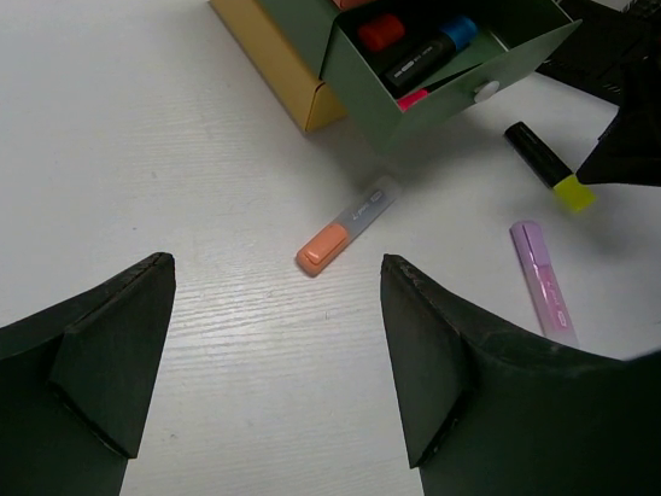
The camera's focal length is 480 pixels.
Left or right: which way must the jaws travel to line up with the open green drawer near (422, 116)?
Right

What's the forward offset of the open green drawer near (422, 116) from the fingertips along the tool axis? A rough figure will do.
18 cm

